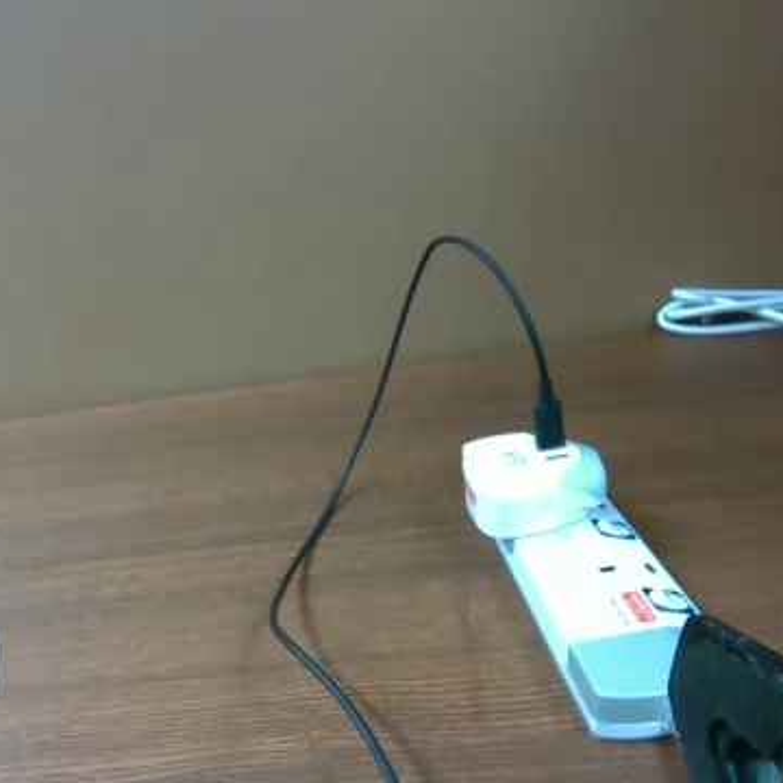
1. How far are the tips of the gripper jaws from the red-marked label at (636, 601)? Report lengths in millimetres. A rough figure will do. Answer in a sentence.
I'd put it at 256 mm.
